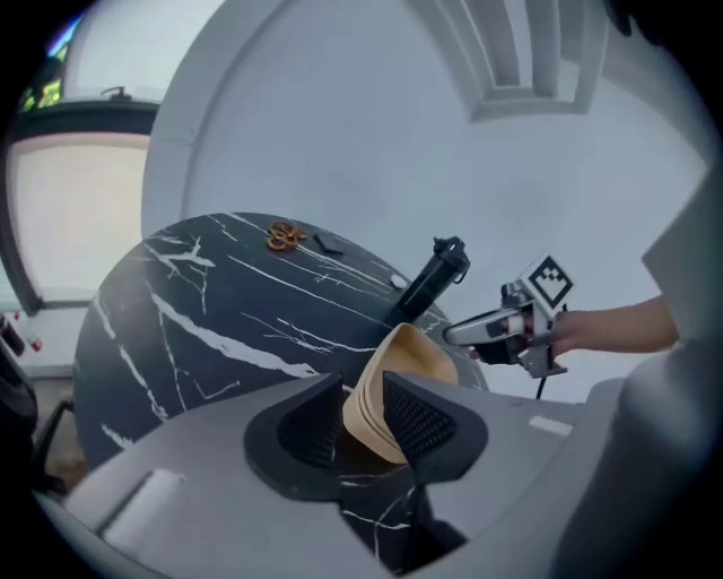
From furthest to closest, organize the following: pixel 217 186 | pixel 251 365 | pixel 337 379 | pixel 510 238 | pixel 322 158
pixel 510 238 > pixel 322 158 > pixel 217 186 > pixel 251 365 > pixel 337 379

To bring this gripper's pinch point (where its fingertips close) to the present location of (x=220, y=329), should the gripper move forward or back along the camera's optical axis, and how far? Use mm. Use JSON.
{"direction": "forward", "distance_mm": 51}

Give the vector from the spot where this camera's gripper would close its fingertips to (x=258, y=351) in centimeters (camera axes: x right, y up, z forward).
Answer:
(-12.3, -1.6, 5.9)

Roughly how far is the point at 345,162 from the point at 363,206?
0.202 meters

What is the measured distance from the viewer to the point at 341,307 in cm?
31.4

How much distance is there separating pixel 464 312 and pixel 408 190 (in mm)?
618

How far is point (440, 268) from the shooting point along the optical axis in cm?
36.2

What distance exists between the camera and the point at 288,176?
0.434m

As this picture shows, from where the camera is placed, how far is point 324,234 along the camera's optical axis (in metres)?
0.560

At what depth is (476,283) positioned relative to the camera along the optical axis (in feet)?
2.255

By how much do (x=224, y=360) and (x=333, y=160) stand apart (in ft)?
1.948

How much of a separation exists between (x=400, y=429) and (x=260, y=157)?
58.4cm

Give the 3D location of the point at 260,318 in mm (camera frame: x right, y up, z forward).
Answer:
(-131, -38, 204)

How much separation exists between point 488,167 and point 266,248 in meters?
0.961

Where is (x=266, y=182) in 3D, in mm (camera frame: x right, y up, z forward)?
(-270, 305, 406)

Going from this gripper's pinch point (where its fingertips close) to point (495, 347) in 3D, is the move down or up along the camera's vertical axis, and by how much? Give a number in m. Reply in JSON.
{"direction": "down", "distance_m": 0.037}

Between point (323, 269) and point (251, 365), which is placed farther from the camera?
point (323, 269)

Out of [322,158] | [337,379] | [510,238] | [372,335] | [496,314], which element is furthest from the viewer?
[510,238]

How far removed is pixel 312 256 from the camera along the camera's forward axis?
40.9 centimetres

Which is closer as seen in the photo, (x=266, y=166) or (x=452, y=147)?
(x=266, y=166)

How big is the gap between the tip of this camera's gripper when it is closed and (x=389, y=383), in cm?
2.0

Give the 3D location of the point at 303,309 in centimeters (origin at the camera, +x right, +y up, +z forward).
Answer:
(-8.9, -3.2, 25.8)

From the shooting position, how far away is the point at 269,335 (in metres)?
0.193

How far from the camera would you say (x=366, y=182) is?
598 millimetres

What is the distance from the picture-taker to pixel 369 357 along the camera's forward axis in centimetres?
24.8

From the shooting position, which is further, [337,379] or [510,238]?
[510,238]

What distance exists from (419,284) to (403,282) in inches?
6.53
